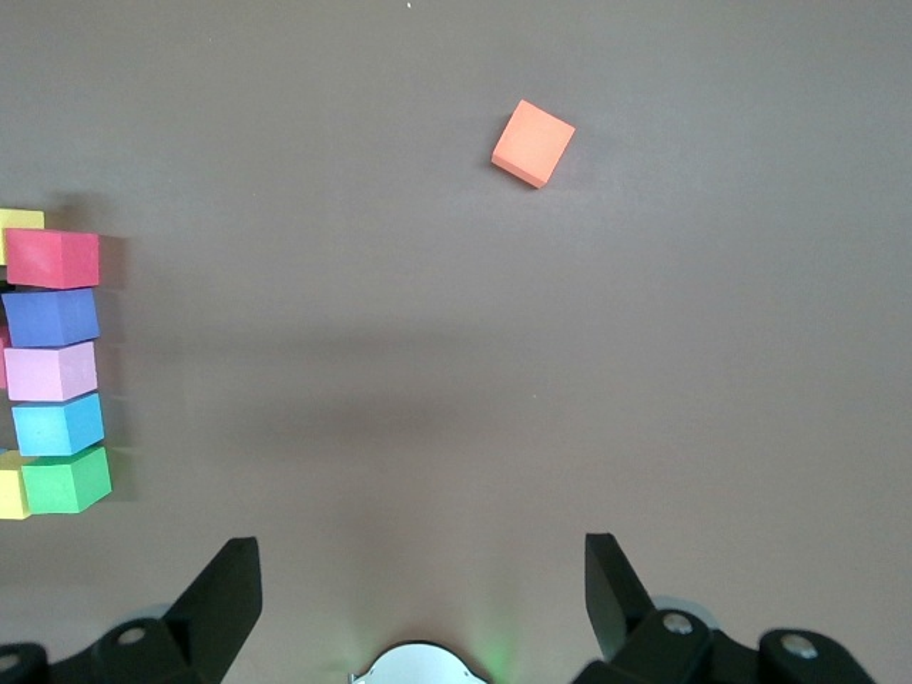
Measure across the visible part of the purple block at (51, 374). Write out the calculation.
Real span ≈ 5.9 cm
Endpoints: (49, 349), (53, 400)
Span in the image = √((53 - 49)² + (400 - 349)²) = 51 px
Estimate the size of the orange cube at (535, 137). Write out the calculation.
Real span ≈ 6.5 cm
Endpoints: (515, 174), (548, 114)
Span in the image = √((548 - 515)² + (174 - 114)²) = 68 px
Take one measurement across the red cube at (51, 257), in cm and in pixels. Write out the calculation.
Real span ≈ 6.1 cm
Endpoints: (50, 288), (52, 231)
Span in the image = √((52 - 50)² + (288 - 231)²) = 57 px
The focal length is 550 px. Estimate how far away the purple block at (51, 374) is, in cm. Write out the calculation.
Depth = focal length × real span / span in the image = 550 × 5.9 / 51 = 63.6 cm
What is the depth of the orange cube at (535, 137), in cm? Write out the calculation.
Depth = focal length × real span / span in the image = 550 × 6.5 / 68 = 52.6 cm
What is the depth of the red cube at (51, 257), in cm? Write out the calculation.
Depth = focal length × real span / span in the image = 550 × 6.1 / 57 = 58.9 cm
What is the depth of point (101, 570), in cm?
72.6
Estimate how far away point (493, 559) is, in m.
0.699
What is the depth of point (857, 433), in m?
0.649
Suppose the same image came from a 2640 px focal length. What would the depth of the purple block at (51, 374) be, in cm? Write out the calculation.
Depth = focal length × real span / span in the image = 2640 × 5.9 / 51 = 305.4 cm
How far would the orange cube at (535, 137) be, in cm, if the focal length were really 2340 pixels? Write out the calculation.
Depth = focal length × real span / span in the image = 2340 × 6.5 / 68 = 223.7 cm
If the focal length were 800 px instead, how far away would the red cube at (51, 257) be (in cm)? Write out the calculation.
Depth = focal length × real span / span in the image = 800 × 6.1 / 57 = 85.6 cm
